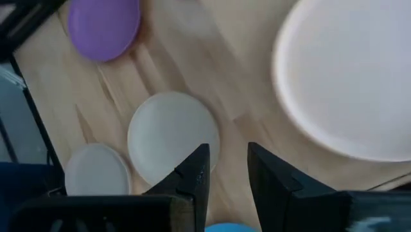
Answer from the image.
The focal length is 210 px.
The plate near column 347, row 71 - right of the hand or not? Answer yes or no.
Yes.

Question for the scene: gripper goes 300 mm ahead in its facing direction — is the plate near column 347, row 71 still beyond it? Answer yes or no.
No.

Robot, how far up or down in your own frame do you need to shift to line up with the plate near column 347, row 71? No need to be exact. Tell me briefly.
24 mm up in the wrist view.

